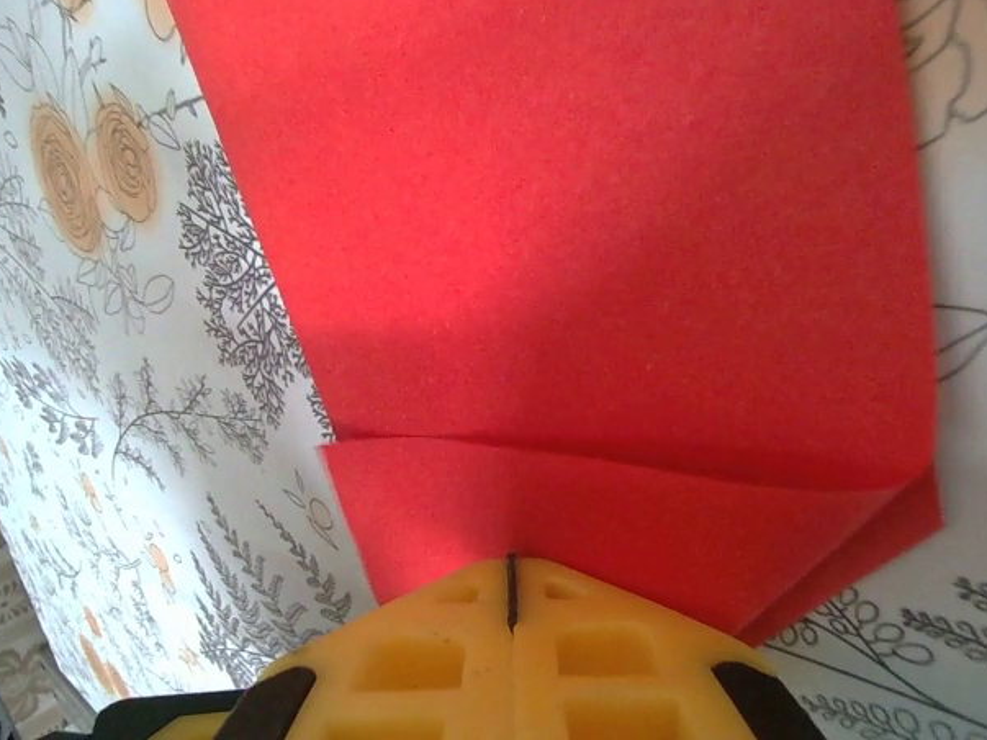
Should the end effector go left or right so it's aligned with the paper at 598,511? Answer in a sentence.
To grasp the paper at 598,511, the jaws have to slide right.
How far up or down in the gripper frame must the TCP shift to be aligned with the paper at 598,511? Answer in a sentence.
To line the gripper up with the paper at 598,511 in its own frame, it must move 17 mm up.
